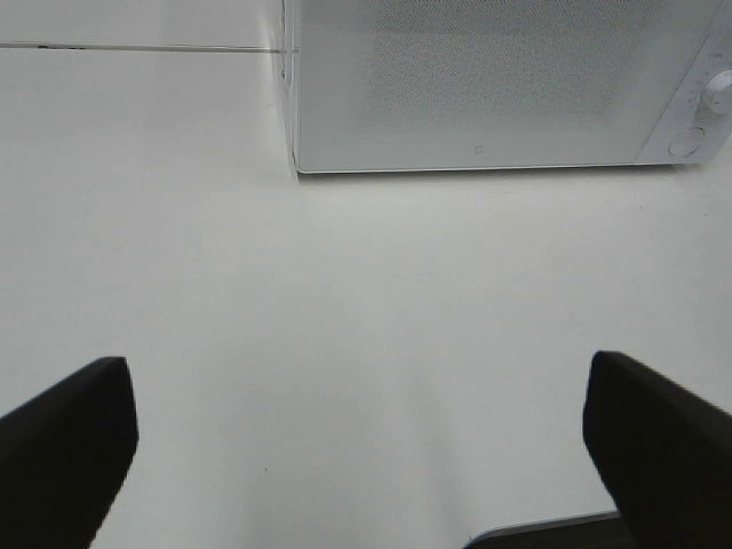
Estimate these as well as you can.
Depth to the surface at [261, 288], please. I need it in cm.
Maybe 44.0 cm.
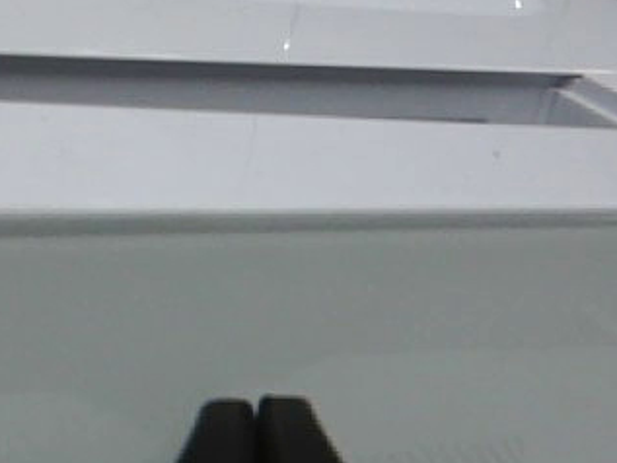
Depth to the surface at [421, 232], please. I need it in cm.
Maybe 12.4 cm.
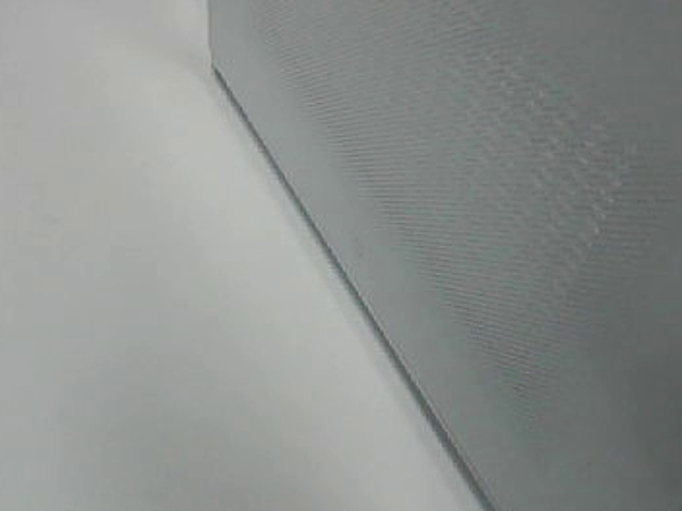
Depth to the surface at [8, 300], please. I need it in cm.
Maybe 42.4 cm.
